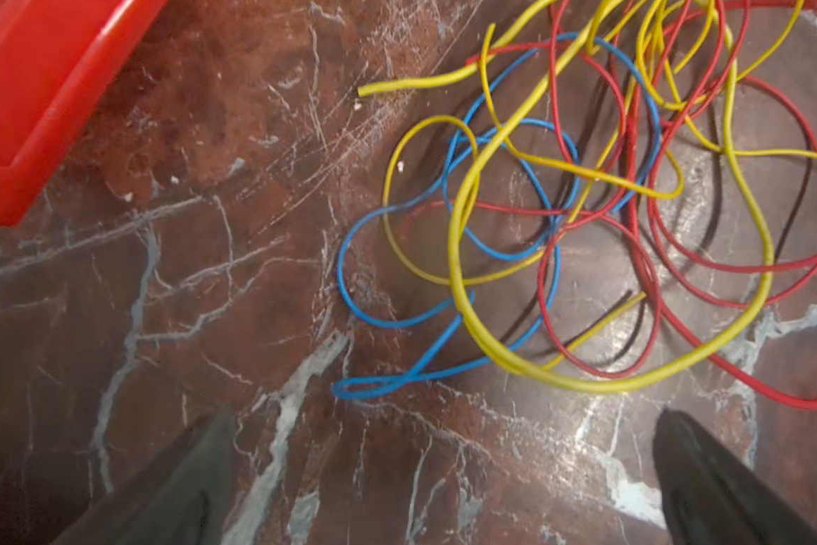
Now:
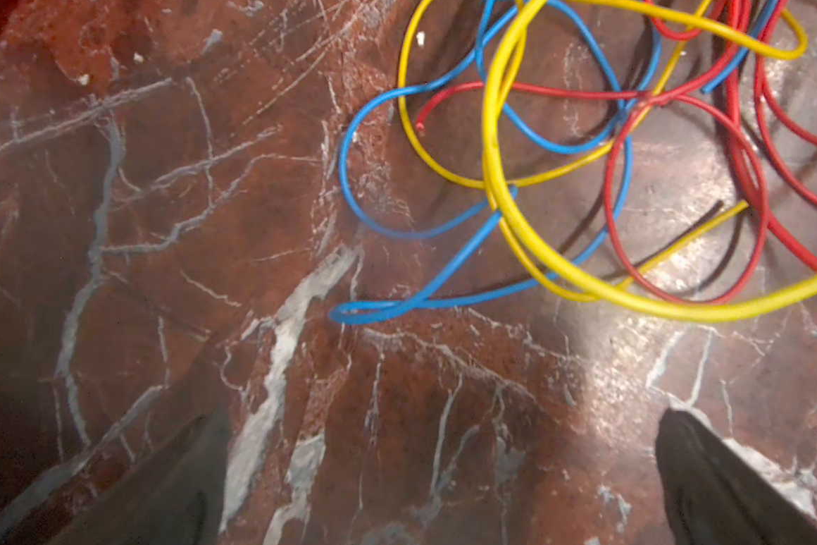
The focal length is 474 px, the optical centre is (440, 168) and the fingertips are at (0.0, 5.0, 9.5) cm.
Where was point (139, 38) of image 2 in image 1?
[176, 164]
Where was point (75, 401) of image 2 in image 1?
[106, 470]
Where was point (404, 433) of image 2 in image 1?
[385, 488]
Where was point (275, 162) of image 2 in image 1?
[283, 264]
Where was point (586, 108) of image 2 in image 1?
[526, 220]
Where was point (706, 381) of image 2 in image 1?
[621, 435]
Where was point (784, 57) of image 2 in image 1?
[665, 197]
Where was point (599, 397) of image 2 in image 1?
[540, 451]
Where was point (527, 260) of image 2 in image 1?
[481, 343]
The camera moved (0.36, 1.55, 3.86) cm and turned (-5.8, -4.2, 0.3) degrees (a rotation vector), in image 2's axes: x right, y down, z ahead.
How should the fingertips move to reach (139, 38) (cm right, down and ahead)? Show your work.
In image 1: (176, 164)
Lens distortion: small, but non-square pixels can throw off triangulation
Depth by eye ≈ 12.9 cm
Right of the camera ≈ -8.2 cm
Down from the camera ≈ -3.3 cm
From the fingertips = (right, down, depth) − fingertips = (-8.2, -3.3, 12.9) − (0.0, 5.0, 9.5) = (-8.2, -8.3, 3.4) cm
Between the fingers? no
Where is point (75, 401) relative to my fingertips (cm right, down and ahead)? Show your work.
In image 1: (106, 470)
Lens distortion: small
Without the rotation = (106, 470) rotated by (5.8, 4.2, -0.3) degrees = (173, 396)
Parallax in x = 173 − 75 = 98 px
Pixels from centre = 173 − 440 = -267 px
Depth = (focal length × move right − pixels from centre × move ahead) ÷ parallax = (474 × 0.36 − (-267) × 3.86) ÷ 98 = (170.64 − (-1030.62)) ÷ 98 = 1201.26 ÷ 98 = 12.3 cm
Right of the camera ≈ -9.5 cm
Down from the camera ≈ 5.6 cm
From the fingertips = (right, down, depth) − fingertips = (-9.5, 5.6, 12.3) − (0.0, 5.0, 9.5) = (-9.5, 0.6, 2.8) cm
Between the fingers? no
